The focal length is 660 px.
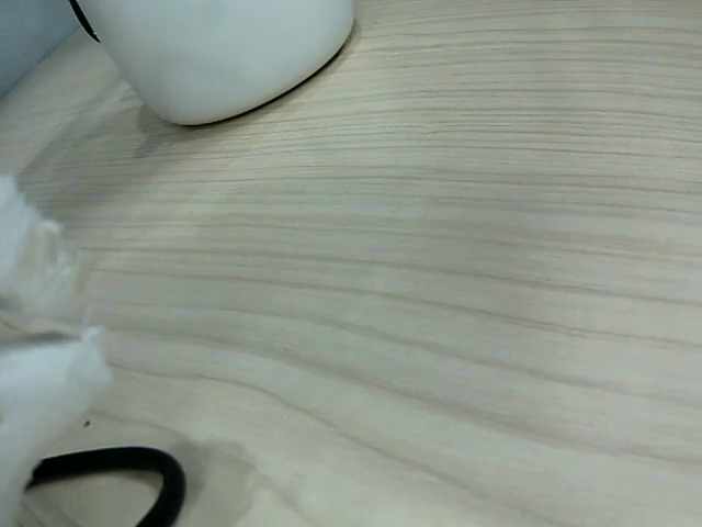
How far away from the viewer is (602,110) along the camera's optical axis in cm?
12.8

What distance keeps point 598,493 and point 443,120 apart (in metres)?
0.095

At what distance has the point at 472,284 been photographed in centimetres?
10.9

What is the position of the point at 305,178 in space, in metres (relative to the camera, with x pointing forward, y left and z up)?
(0.148, 0.017, 0.023)

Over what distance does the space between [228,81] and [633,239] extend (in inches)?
4.60

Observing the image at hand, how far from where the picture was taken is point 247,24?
0.156 m

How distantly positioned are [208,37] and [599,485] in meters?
0.140

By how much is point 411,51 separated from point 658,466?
137 mm

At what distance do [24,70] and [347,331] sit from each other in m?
0.439

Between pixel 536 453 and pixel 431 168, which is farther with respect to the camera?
pixel 431 168

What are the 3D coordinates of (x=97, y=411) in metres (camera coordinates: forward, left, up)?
(0.120, 0.059, -0.027)

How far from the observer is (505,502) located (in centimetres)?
8.1

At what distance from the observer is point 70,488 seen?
108mm

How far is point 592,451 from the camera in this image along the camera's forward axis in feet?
0.265

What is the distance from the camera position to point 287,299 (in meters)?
0.122

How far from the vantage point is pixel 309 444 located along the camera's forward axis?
9.8 centimetres

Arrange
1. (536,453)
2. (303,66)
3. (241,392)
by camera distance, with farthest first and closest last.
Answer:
(303,66)
(241,392)
(536,453)

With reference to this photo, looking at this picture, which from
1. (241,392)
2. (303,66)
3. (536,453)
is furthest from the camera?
(303,66)

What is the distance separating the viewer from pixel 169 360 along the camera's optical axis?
122mm

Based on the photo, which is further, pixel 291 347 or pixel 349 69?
pixel 349 69

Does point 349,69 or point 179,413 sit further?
point 349,69

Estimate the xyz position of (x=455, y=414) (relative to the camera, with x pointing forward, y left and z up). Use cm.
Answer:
(9.3, -1.1, -2.0)

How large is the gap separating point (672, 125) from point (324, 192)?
7.7 cm
